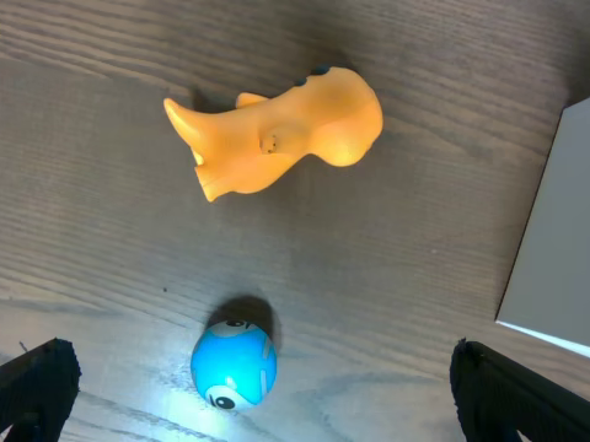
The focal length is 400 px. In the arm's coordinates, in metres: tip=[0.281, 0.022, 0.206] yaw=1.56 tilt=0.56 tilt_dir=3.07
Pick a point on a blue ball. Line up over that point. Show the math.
Blue ball: pixel (234, 356)
Spot straight below the gripper: (248, 293)
Error right in the picture: about -0.010 m
Error up in the picture: about -0.036 m
Picture right, in the arm's axes = (cos(yaw), sin(yaw)) = (cos(1.56), sin(1.56)) = (0.011, 1.000)
Picture up, in the arm's axes = (-sin(yaw), cos(yaw)) = (-1.000, 0.011)
Move = error right * picture right + error up * picture up = -0.010 * (0.011, 1.000) + (-0.036) * (-1.000, 0.011) = (0.036, -0.010) m
Goal = tip + move = (0.281, 0.022) + (0.036, -0.010) = (0.317, 0.012) m
Length of the move = sqrt(0.036^2 + (-0.010)^2) = 0.037 m
Already lined up (within 0.02 m)? 0.037 >= 0.02, so no
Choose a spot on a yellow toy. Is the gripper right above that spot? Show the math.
Yellow toy: pixel (321, 120)
Spot straight below the gripper: (248, 293)
Error right in the picture: about 0.046 m
Error up in the picture: about 0.117 m
Picture right, in the arm's axes = (cos(yaw), sin(yaw)) = (cos(1.56), sin(1.56)) = (0.011, 1.000)
Picture up, in the arm's axes = (-sin(yaw), cos(yaw)) = (-1.000, 0.011)
Move = error right * picture right + error up * picture up = 0.046 * (0.011, 1.000) + 0.117 * (-1.000, 0.011) = (-0.116, 0.047) m
Goal = tip + move = (0.281, 0.022) + (-0.116, 0.047) = (0.165, 0.069) m
Length of the move = sqrt((-0.116)^2 + 0.047^2) = 0.125 m
Lined up (within 0.02 m)? 0.125 >= 0.02, so no
